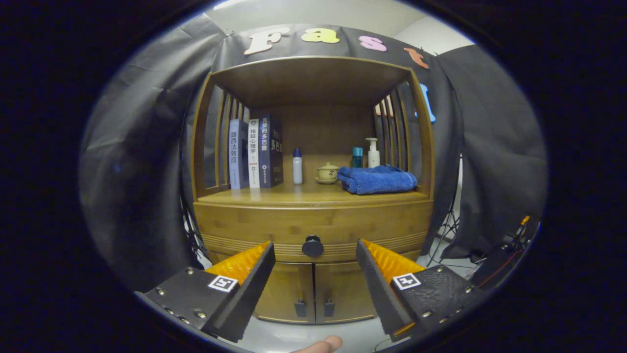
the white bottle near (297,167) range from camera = 53 centimeters
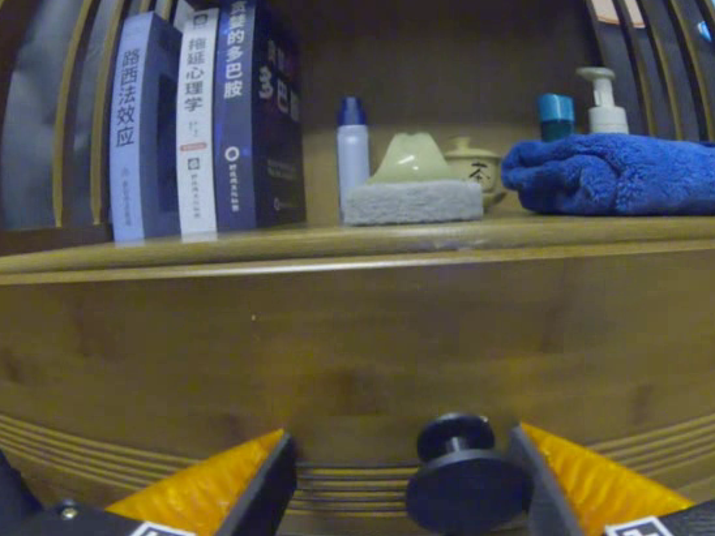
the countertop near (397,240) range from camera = 14 centimeters
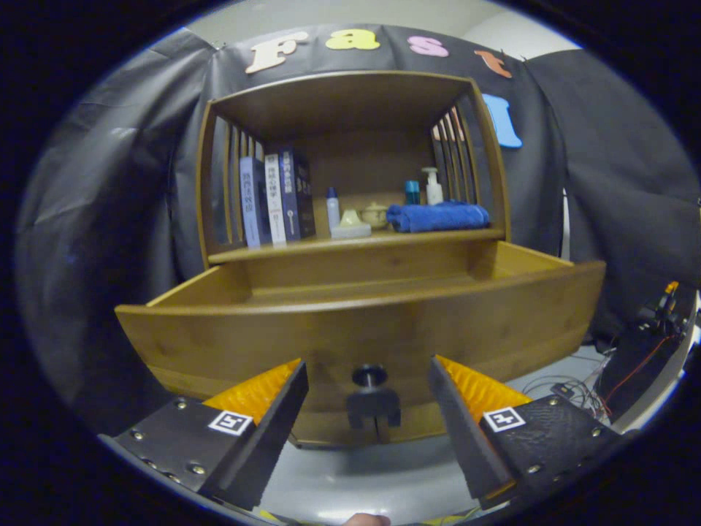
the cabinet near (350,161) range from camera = 67 centimeters
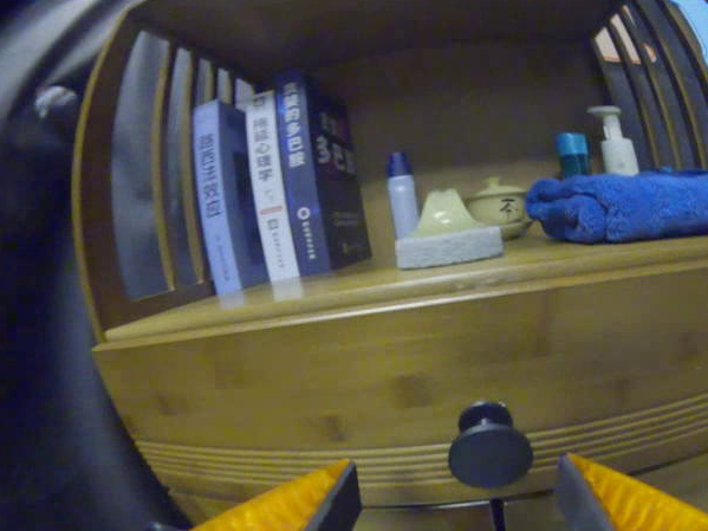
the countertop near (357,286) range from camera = 21 centimeters
